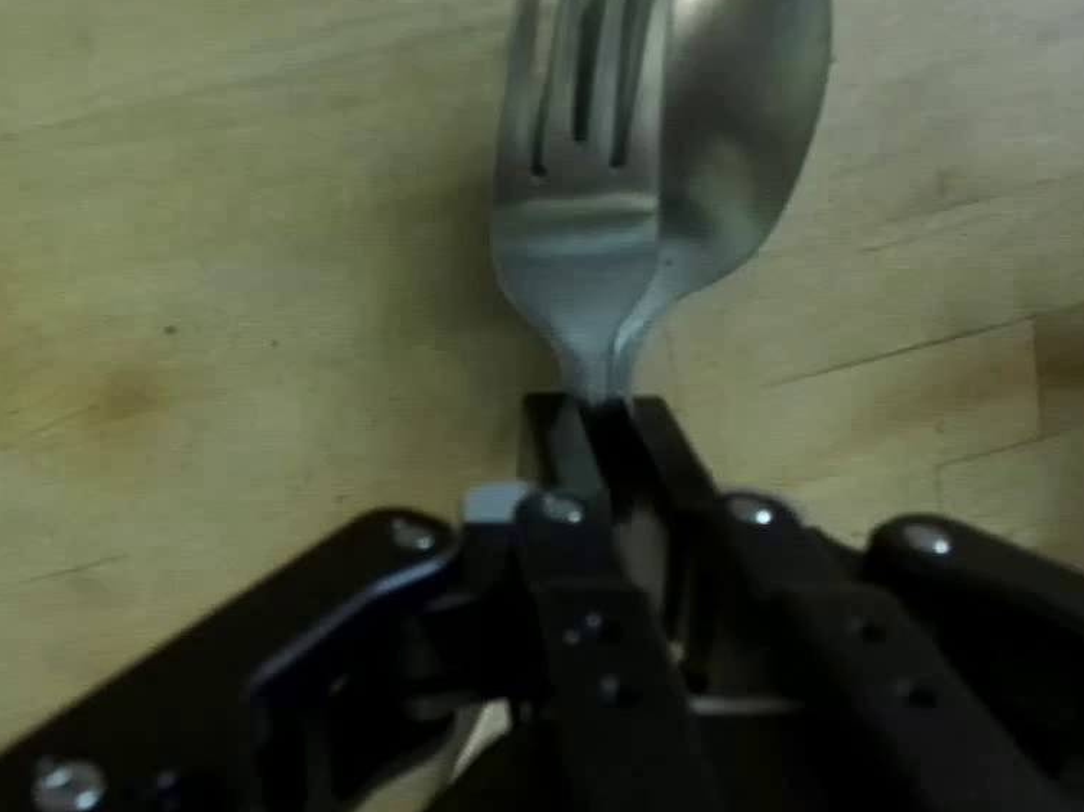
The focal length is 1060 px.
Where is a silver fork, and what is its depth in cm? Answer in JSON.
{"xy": [577, 242], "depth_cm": 15.1}
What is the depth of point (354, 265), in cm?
17.0
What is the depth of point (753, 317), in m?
0.180
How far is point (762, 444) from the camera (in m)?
0.186
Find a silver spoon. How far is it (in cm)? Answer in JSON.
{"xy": [743, 75], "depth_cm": 14.4}
